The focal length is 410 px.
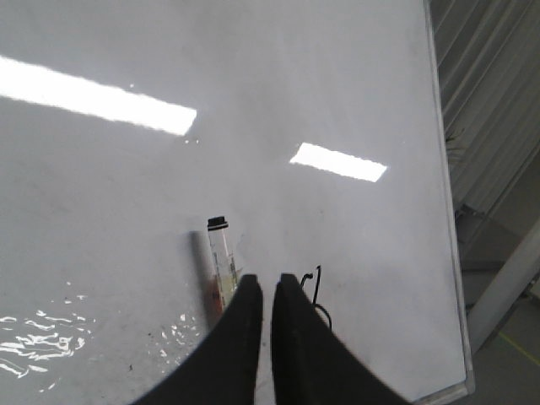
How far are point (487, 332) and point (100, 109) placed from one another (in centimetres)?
67.3

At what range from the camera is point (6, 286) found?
8.86 inches

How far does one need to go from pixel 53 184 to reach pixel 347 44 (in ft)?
1.246

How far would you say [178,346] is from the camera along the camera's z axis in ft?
0.963

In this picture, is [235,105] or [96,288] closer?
[96,288]

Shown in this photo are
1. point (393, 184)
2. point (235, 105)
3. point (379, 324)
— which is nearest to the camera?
point (235, 105)

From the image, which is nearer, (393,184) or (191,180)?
(191,180)

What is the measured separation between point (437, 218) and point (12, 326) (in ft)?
1.845

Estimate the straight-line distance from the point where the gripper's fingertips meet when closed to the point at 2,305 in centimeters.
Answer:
18.0

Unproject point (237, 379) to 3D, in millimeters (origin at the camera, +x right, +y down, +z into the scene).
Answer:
(-5, 31, 67)

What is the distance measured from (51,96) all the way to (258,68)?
0.192 metres

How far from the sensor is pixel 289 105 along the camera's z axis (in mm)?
419

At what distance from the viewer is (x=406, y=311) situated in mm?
533

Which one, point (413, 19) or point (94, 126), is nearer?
point (94, 126)

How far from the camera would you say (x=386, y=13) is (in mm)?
584

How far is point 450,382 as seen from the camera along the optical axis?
1.949ft

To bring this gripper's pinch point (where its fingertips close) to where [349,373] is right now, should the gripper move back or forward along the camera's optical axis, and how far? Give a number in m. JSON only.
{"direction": "back", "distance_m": 0.046}

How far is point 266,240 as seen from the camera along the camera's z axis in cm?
37.1

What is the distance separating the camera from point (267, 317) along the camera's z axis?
0.115 metres

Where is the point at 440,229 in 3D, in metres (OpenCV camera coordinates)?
(0.256, 0.066, 0.633)

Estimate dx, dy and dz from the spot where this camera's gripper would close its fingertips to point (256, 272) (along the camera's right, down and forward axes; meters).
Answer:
(-0.012, 0.041, 0.240)

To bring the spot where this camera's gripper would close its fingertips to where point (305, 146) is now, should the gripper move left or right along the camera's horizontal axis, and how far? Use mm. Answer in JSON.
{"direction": "right", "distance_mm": 37}

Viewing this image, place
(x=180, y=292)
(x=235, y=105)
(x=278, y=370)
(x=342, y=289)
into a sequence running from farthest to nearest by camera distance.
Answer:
1. (x=342, y=289)
2. (x=235, y=105)
3. (x=180, y=292)
4. (x=278, y=370)

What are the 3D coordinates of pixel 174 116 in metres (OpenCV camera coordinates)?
(-0.073, -0.052, 0.316)

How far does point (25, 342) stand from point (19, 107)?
0.131 m

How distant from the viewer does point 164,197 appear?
301mm

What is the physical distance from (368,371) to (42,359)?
22.6 centimetres
